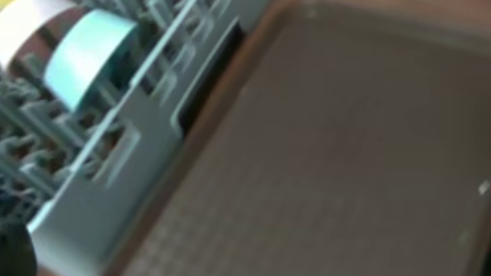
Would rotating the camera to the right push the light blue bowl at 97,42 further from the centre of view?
yes
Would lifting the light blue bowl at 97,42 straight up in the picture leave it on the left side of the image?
yes
